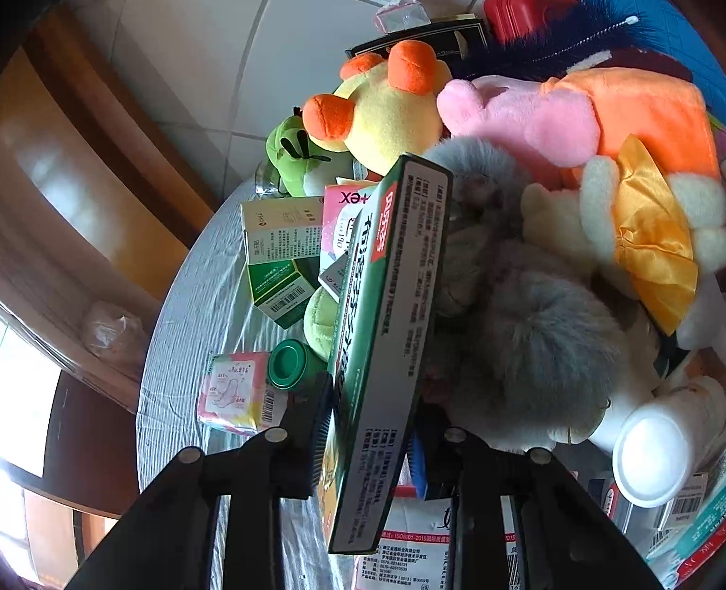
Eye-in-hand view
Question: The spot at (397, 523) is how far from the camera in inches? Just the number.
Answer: 4.3

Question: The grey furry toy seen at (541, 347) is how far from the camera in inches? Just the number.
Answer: 3.2

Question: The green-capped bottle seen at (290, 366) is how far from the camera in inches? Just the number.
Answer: 8.1

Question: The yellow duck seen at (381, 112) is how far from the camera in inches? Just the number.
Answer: 6.6

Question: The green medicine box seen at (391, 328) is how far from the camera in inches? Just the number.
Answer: 3.2

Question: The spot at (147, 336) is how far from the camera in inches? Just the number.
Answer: 37.5

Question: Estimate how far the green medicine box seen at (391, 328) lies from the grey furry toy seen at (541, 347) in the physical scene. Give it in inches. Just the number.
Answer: 2.0

